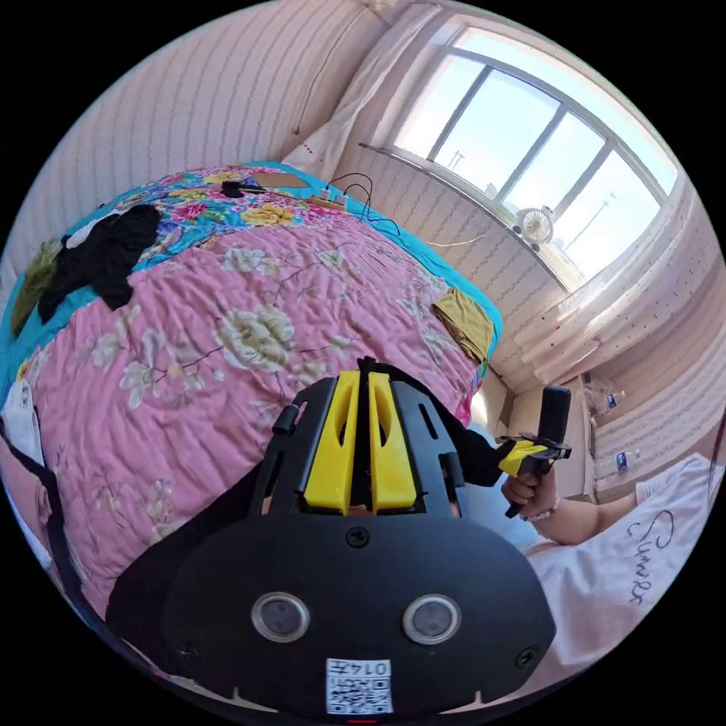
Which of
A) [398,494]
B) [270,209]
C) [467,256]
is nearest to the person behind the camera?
[398,494]

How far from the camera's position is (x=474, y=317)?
0.774 metres

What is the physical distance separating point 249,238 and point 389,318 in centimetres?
51.7

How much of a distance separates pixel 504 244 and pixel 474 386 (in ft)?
3.913

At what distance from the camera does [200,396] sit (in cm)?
31.7

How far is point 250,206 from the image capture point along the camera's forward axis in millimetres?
655

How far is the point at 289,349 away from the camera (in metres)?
0.427

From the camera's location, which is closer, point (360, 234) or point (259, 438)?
point (259, 438)

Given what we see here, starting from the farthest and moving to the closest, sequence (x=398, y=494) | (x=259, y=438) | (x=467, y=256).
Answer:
1. (x=467, y=256)
2. (x=259, y=438)
3. (x=398, y=494)

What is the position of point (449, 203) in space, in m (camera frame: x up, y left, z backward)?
(1.189, -0.597, -1.159)

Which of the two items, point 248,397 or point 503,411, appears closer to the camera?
point 248,397

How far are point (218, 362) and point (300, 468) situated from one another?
1.300ft

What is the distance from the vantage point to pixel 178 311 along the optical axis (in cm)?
35.2

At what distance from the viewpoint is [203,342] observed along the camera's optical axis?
35.9 centimetres

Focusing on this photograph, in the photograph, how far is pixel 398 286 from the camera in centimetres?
70.2

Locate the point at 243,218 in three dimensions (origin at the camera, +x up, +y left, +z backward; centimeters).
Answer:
(56.8, 45.6, -59.6)

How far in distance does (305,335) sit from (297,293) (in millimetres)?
139

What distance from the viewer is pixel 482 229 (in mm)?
1145

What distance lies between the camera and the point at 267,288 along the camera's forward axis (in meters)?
0.476

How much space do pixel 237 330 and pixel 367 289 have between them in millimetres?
395

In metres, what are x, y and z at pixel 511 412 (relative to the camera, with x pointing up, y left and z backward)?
(-0.362, -1.285, -1.593)

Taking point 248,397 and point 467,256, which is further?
point 467,256

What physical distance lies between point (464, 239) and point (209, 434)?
1.728 m
